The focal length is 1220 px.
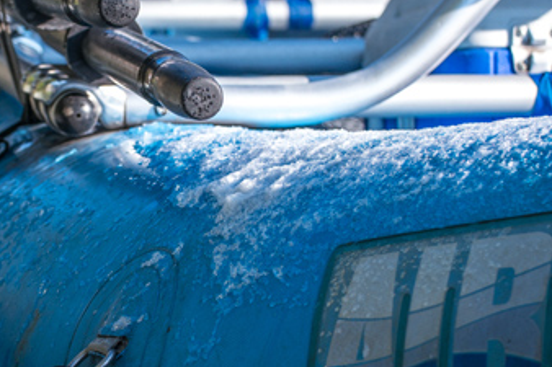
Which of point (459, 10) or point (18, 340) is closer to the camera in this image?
point (18, 340)

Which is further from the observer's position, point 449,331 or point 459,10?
point 459,10

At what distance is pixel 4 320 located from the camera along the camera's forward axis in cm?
134

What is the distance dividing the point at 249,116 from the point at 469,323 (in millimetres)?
579

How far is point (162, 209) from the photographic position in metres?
1.26

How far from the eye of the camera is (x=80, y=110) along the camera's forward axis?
144cm

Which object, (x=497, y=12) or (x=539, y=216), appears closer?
(x=539, y=216)

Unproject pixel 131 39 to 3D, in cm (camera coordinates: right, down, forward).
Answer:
(-15, -15, 128)

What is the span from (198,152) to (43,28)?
0.99 feet

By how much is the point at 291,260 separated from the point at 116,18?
0.32m

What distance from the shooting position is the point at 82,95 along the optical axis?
1.44 m

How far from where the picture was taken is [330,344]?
105cm

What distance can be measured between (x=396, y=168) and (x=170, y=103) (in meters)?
0.22

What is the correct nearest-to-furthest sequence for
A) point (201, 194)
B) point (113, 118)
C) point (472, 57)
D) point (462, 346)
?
point (462, 346)
point (201, 194)
point (113, 118)
point (472, 57)

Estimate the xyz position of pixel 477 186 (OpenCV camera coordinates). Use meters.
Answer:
(0.17, 0.00, 1.05)

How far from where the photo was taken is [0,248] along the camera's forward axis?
4.71ft

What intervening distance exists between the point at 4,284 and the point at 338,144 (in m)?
0.43

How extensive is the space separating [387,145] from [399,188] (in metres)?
0.09

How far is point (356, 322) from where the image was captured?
1.04m

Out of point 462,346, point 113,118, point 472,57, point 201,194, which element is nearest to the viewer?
point 462,346

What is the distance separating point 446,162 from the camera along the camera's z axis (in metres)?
1.10

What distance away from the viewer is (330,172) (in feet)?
3.85

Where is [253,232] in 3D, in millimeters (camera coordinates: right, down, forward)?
(-21, 46, 1151)
